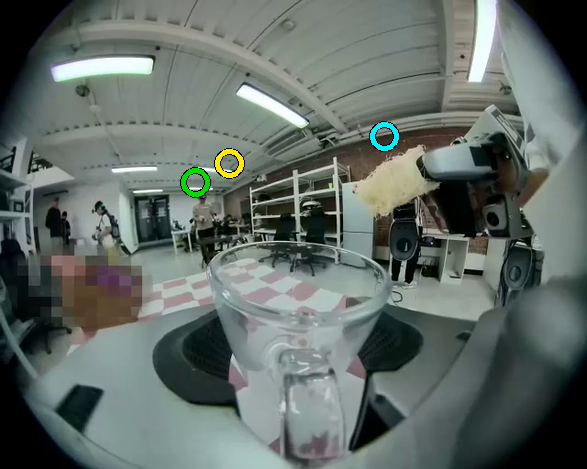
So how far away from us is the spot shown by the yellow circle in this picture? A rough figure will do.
4.2 m

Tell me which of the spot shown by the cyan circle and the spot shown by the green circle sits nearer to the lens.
the spot shown by the cyan circle

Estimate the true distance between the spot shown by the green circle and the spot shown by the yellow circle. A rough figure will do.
2.2 m

